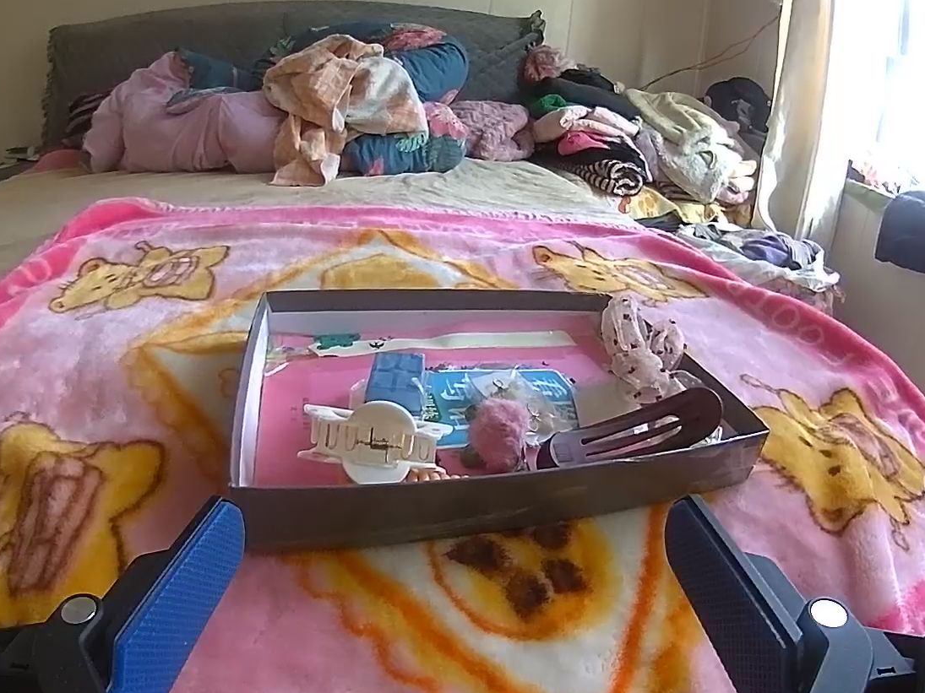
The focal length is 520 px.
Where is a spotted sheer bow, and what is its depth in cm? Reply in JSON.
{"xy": [639, 347], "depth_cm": 32.1}
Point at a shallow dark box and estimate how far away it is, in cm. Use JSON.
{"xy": [495, 511], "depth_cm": 23.3}
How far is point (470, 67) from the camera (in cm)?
186.5
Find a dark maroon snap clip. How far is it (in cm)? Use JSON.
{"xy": [630, 431], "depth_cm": 27.5}
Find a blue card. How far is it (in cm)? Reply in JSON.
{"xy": [394, 381], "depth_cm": 27.5}
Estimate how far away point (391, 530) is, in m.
0.223
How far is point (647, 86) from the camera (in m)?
2.194
